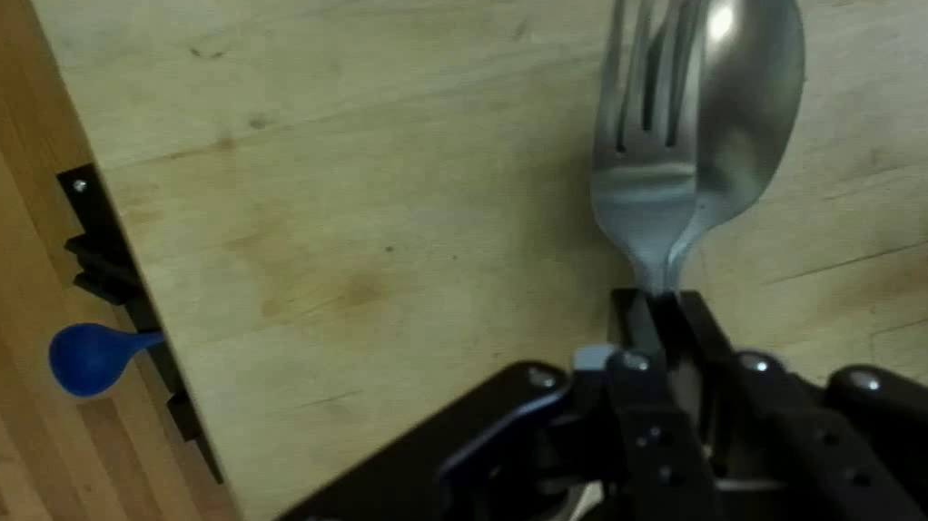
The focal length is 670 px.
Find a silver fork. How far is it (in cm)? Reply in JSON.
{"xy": [645, 193], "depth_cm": 15.1}
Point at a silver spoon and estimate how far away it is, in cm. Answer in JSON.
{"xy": [749, 89], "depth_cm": 14.4}
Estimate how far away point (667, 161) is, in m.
0.148
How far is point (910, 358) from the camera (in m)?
0.195
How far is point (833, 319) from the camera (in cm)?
18.9
